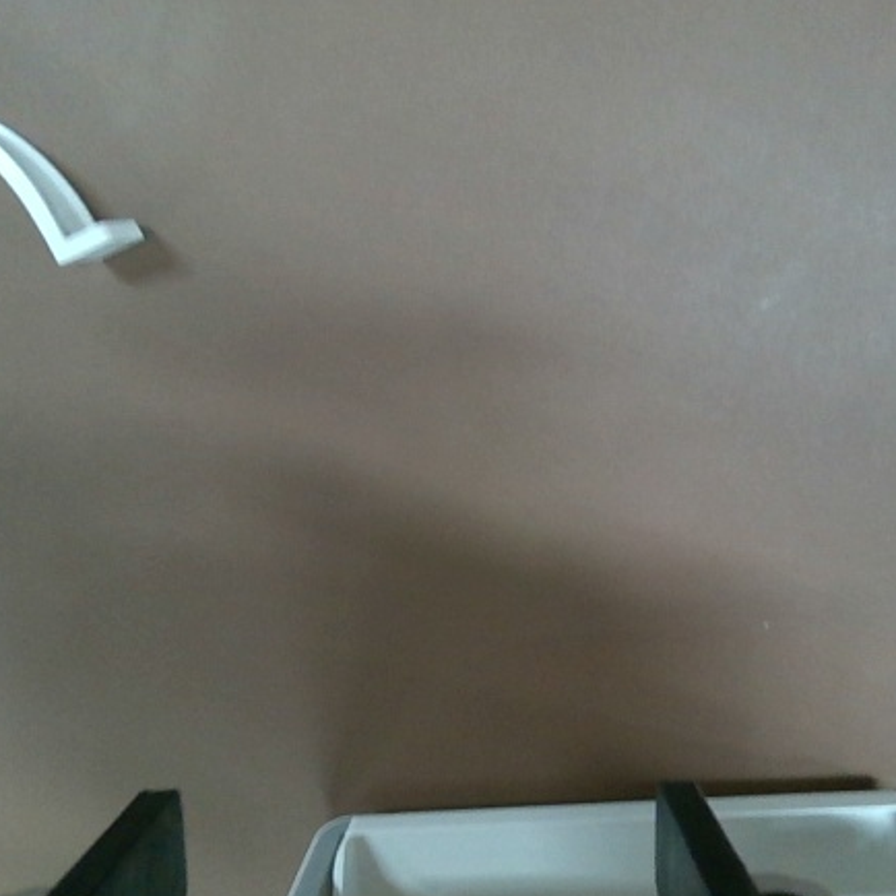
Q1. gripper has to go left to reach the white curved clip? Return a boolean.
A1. true

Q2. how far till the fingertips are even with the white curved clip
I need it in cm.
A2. 14.9

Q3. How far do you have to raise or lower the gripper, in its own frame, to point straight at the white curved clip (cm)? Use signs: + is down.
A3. -15.6

